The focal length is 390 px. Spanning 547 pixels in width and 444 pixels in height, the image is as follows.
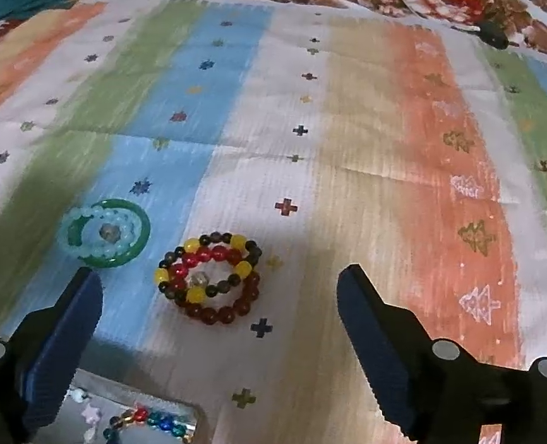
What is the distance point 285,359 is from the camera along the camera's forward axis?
27.0 cm

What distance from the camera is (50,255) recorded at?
0.305 m

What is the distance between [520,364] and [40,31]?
860mm

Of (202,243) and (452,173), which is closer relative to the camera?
(202,243)

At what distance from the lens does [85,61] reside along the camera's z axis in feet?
1.643

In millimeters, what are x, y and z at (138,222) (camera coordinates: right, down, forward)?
(-121, 2, 336)

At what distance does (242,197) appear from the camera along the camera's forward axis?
35.6 centimetres

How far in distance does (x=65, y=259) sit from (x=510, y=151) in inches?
20.10

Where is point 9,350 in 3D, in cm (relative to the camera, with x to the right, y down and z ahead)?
(-5.9, 3.2, 7.1)

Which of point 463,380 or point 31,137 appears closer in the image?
point 463,380

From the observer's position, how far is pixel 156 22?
57.8 cm

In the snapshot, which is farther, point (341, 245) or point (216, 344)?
point (341, 245)

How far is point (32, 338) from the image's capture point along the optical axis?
0.252 feet

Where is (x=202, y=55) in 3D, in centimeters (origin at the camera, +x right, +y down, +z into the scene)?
(-9.9, -23.7, 51.4)

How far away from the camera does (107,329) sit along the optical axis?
274 millimetres

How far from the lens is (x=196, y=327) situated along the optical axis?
0.927ft

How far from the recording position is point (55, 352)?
7.9 cm

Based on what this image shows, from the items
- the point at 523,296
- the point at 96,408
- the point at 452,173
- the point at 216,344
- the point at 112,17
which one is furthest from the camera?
the point at 112,17

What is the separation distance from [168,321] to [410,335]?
229 millimetres

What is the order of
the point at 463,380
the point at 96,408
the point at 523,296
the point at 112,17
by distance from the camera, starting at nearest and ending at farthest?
the point at 463,380
the point at 96,408
the point at 523,296
the point at 112,17

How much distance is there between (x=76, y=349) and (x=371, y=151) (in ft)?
1.194

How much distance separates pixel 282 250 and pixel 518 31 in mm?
723

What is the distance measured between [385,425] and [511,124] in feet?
1.400
